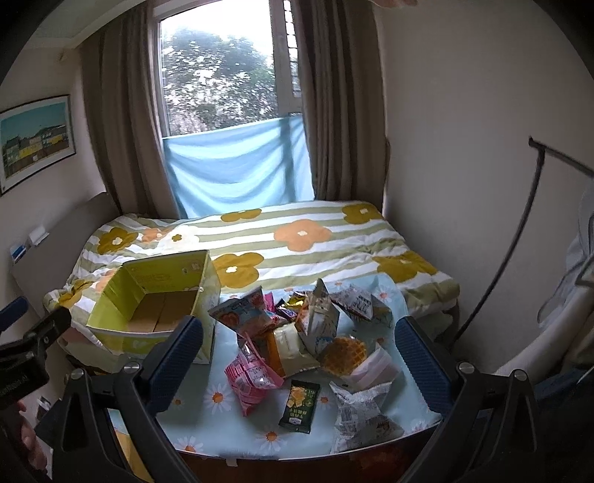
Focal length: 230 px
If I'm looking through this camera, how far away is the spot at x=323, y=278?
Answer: 85.3 cm
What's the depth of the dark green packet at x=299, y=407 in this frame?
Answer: 33.3 cm
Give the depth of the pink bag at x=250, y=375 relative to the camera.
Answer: 32.1 cm
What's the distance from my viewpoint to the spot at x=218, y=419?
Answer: 31.6 cm
